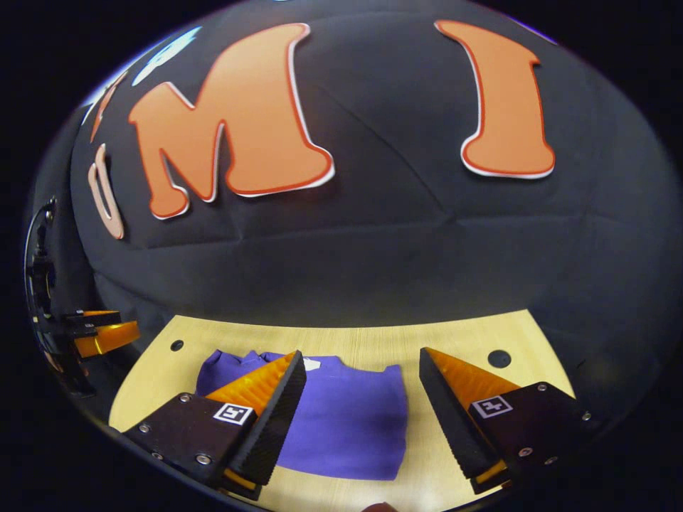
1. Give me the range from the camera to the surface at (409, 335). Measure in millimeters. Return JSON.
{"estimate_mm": 477}
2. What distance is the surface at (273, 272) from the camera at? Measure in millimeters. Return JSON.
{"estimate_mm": 407}
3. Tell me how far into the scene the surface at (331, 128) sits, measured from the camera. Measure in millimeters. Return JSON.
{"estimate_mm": 224}
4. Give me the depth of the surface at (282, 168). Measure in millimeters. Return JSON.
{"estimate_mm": 260}
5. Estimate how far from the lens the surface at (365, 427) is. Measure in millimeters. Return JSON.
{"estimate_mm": 273}
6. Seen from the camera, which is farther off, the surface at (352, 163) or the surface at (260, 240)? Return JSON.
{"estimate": "surface at (260, 240)"}
